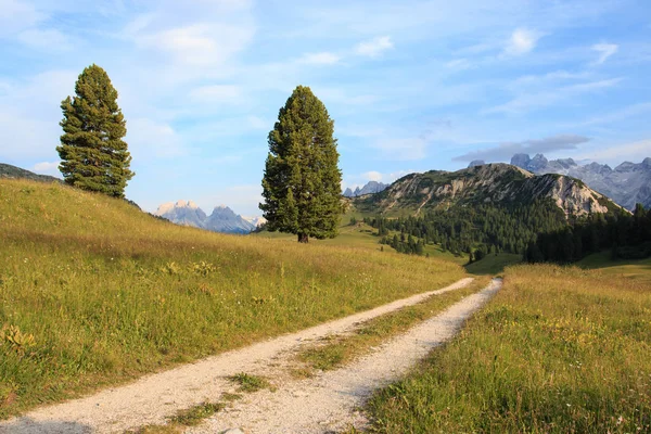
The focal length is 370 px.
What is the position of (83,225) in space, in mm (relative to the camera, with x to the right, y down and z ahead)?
(-16901, 567, 25469)

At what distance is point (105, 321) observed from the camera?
9.42 m

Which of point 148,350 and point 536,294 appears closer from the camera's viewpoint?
point 148,350

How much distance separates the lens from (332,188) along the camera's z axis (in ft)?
119

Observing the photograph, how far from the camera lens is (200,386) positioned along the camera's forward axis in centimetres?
681

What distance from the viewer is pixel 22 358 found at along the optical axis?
690 cm

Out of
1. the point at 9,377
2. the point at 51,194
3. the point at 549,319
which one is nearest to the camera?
the point at 9,377

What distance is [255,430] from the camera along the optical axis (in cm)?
520

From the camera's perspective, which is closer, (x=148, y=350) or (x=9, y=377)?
(x=9, y=377)

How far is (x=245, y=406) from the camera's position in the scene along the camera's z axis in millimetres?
5996

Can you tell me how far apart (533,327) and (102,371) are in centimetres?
1114

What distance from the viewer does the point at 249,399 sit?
6254 mm

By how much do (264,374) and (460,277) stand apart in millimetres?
28070

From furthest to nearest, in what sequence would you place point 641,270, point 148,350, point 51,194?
1. point 641,270
2. point 51,194
3. point 148,350

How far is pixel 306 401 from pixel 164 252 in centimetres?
1274

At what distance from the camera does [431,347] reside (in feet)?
30.9

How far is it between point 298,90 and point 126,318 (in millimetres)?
29345

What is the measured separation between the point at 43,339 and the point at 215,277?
6.91m

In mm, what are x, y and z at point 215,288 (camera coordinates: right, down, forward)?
(-3970, 2562, 13172)

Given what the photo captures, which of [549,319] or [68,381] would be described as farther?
[549,319]

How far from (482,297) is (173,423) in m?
17.7

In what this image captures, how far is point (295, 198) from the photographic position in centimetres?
3462

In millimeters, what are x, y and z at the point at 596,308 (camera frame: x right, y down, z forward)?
(10771, 3648, 14539)
